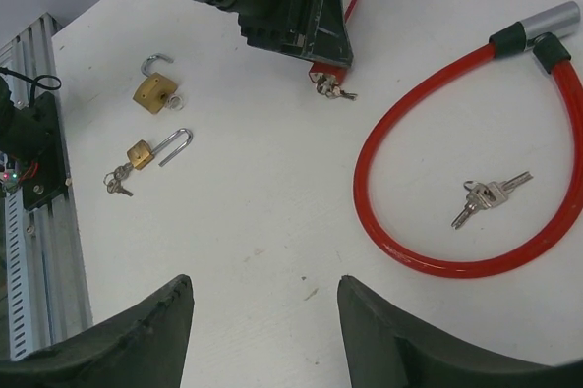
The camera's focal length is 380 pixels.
Query: How far is the fingertip position from the small key @ (114, 187)?
1: 0.202 metres
2: 0.692 metres
3: 0.374 metres
4: 0.109 metres
Result: 3
Query: Sideways distance, fingertips to the lock @ (155, 92)?
1: 0.141 metres left
2: 0.141 metres right
Result: 1
Query: How deep is the lock @ (155, 92) relative to the fingertips, in the gripper's pointing direction?
1: 0.737 metres
2: 0.357 metres
3: 1.522 metres
4: 0.173 metres
Result: 2
